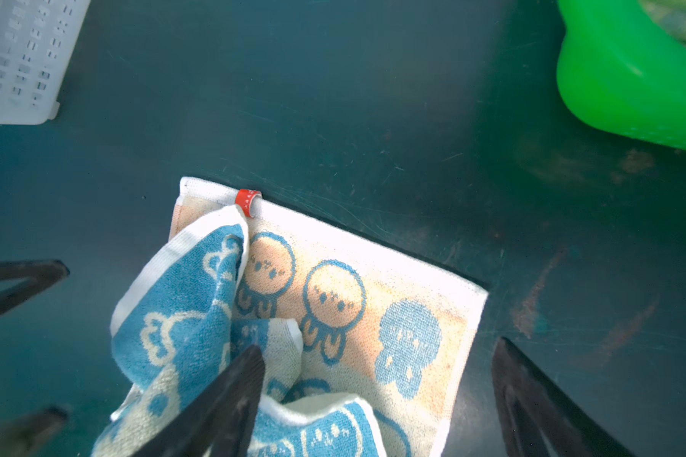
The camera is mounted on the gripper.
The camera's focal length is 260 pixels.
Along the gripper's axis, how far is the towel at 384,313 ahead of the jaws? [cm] 7 centimeters
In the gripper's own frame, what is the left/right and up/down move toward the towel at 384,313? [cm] right 1 centimeter; down 5 centimeters
